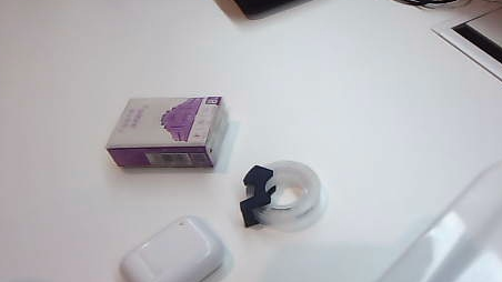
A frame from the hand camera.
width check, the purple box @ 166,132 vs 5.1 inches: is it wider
No
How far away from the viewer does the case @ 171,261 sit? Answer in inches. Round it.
Approx. 12 inches
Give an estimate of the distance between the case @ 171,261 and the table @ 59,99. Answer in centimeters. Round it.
Approx. 24 centimeters
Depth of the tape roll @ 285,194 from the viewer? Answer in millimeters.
Approx. 334 millimeters
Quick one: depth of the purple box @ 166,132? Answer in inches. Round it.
Approx. 14 inches
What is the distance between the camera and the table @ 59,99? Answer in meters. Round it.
Approx. 0.46 meters
